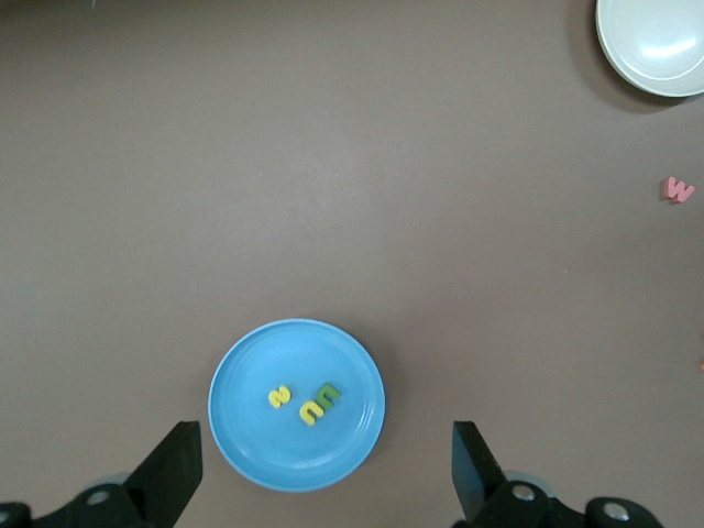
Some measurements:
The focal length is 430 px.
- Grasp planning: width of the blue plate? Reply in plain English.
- It's about 19.7 centimeters across.
